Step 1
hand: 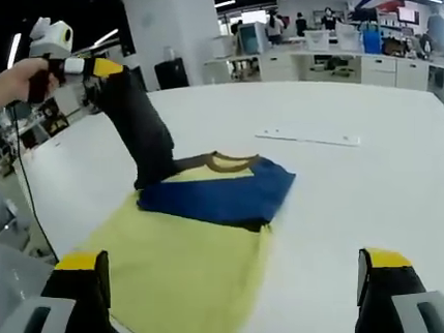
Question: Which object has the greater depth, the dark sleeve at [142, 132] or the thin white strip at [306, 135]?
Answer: The thin white strip.

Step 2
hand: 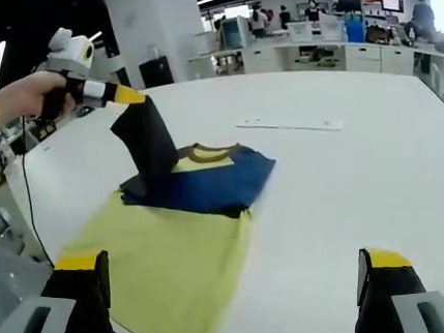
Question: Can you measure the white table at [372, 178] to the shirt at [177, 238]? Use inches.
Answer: Approximately 14.2 inches.

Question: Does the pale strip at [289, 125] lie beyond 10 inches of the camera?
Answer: Yep.

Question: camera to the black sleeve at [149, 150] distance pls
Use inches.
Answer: Approximately 13.5 inches.

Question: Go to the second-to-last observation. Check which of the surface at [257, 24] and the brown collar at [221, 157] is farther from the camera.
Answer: The surface at [257, 24].

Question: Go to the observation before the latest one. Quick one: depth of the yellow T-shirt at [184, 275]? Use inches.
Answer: Approximately 11.9 inches.

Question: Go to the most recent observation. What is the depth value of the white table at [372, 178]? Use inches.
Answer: Approximately 13.2 inches.

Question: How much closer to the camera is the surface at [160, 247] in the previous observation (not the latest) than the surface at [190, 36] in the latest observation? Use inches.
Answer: 99.5 inches.

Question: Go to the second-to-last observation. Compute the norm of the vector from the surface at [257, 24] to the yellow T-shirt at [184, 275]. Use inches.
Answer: Approximately 97.2 inches.

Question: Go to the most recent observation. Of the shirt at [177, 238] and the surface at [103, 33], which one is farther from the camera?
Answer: The surface at [103, 33].

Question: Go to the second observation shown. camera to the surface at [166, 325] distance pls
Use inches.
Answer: Approximately 8.8 inches.

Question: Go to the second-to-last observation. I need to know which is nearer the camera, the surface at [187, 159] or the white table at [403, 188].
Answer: The white table at [403, 188].

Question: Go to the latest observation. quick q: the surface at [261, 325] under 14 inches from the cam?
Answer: Yep.

